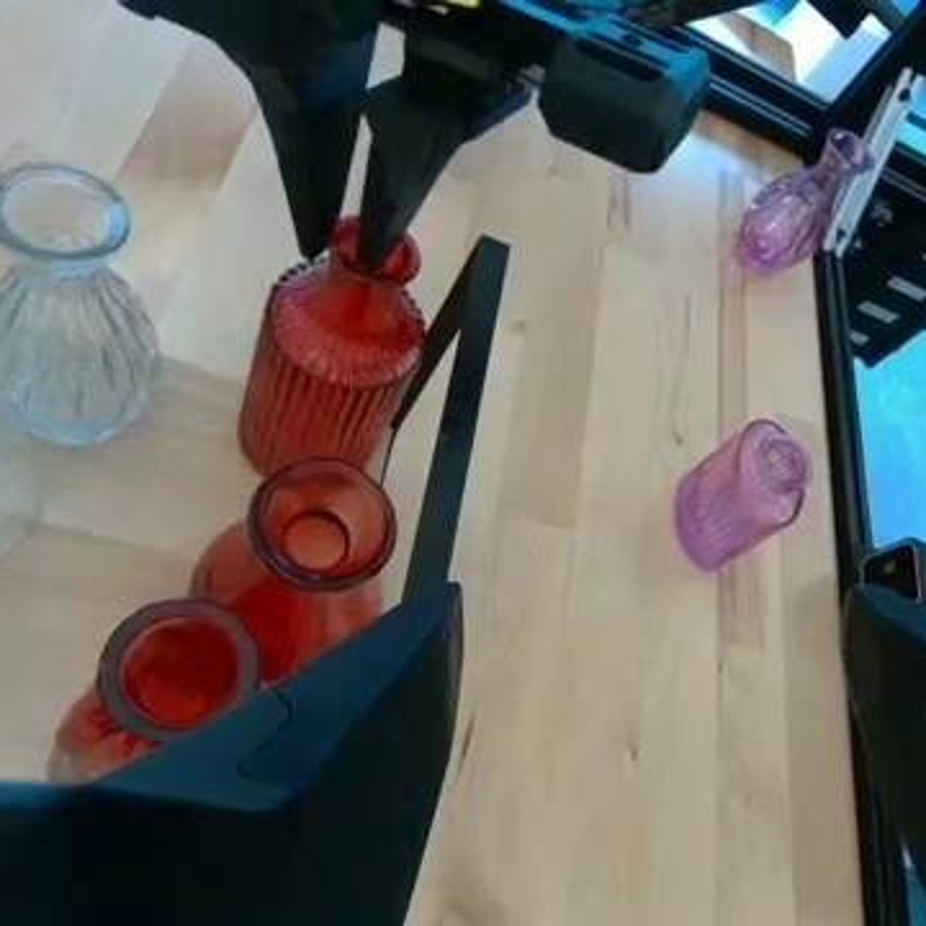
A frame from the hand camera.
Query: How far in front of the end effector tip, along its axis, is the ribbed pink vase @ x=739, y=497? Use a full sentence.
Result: The axial distance from the jaws to the ribbed pink vase @ x=739, y=497 is 32.1 cm.
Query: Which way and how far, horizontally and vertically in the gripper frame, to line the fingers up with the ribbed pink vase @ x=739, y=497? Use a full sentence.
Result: Move the gripper 7.8 cm to the right and 11.1 cm down.
